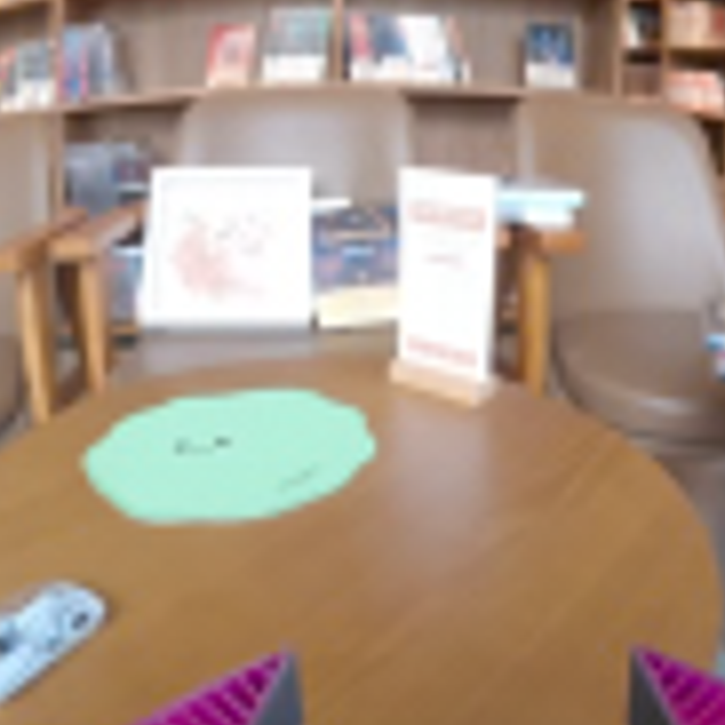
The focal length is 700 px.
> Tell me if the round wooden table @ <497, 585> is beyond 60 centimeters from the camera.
No.
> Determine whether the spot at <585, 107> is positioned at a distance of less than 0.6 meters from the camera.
No.
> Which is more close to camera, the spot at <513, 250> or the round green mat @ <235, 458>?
The round green mat @ <235, 458>.
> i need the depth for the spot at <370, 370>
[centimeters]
74.9 centimeters.
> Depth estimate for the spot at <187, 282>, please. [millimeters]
1173 millimeters.
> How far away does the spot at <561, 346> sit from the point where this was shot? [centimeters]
109.6 centimeters.
